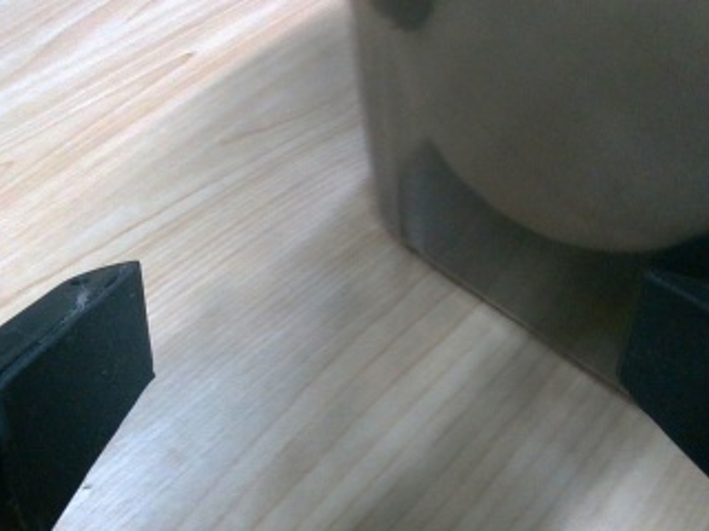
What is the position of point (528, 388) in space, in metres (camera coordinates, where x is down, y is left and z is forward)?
(0.036, -0.051, 0.142)

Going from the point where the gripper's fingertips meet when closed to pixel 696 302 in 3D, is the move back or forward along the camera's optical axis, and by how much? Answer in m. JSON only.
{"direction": "back", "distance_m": 0.038}

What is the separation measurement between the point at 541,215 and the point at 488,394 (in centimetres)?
6.5

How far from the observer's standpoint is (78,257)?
0.167 m

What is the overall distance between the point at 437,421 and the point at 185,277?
0.094 m

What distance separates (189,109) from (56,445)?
170 mm

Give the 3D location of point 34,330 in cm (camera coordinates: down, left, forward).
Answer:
(0.9, 4.4, 6.3)

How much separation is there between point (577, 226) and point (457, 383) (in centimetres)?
6.6

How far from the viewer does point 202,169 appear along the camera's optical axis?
0.186 meters

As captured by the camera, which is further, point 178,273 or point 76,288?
point 178,273

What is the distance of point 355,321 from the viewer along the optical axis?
6.04 inches

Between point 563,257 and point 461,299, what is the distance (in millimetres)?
56

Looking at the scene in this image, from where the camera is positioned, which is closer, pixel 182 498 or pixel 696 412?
pixel 696 412

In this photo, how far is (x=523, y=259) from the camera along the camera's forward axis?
120 millimetres

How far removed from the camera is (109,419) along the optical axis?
74 mm

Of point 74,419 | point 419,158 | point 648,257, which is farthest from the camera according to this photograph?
point 419,158

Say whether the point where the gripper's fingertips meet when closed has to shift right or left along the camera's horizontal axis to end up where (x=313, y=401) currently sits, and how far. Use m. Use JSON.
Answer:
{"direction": "left", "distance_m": 0.019}

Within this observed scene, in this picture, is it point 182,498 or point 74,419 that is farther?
point 182,498

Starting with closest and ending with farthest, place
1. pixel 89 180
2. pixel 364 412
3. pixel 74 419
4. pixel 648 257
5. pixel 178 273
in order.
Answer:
pixel 74 419, pixel 648 257, pixel 364 412, pixel 178 273, pixel 89 180

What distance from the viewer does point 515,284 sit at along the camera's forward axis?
0.457 feet

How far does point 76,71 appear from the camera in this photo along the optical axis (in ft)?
0.712

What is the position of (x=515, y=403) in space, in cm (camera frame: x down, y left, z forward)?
(4.0, -4.6, 14.0)

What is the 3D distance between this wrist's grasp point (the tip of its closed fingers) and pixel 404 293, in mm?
46

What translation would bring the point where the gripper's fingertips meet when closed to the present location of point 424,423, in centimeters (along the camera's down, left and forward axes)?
(3.9, -1.3, 2.5)

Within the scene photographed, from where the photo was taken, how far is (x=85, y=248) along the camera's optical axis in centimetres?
16.9

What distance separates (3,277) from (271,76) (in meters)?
0.133

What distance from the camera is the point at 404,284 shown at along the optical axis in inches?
6.28
